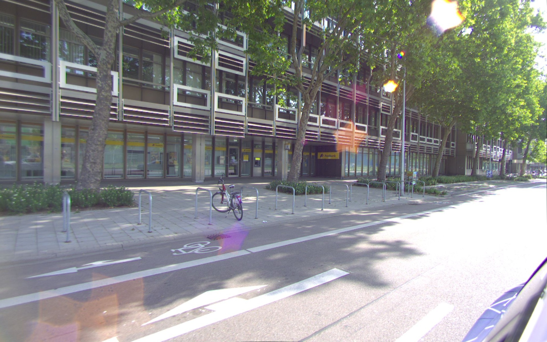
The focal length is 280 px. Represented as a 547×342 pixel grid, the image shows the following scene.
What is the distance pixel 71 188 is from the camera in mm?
9783

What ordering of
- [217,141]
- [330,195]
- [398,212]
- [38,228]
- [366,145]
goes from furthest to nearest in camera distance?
[366,145]
[217,141]
[330,195]
[398,212]
[38,228]

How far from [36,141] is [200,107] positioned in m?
8.71

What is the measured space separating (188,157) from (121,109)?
666cm

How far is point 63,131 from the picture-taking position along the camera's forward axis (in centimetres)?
1587

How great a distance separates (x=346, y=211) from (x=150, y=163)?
13968 millimetres

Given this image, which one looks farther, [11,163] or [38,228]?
[11,163]

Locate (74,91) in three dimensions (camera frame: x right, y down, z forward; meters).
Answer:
(-9.23, -3.48, 13.34)

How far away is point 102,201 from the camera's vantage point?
28.7ft

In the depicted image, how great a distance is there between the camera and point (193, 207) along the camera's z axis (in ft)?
30.5

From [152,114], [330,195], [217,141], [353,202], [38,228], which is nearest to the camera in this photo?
[38,228]

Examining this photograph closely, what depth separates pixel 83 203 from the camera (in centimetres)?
837

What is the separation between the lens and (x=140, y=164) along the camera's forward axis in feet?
60.5

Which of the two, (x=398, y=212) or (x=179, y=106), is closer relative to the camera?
(x=398, y=212)

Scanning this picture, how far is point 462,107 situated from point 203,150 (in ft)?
67.6

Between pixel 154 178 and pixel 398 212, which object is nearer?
pixel 398 212

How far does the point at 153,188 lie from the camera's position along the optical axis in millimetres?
13996

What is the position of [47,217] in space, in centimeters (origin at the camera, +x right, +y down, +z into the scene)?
(-565, 122, 719)

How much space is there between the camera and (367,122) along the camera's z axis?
1111 inches

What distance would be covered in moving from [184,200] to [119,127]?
9.61 meters

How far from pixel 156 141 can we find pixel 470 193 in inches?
809

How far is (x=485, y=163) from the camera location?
170ft

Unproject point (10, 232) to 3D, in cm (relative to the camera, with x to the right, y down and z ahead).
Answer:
(-529, 126, 577)
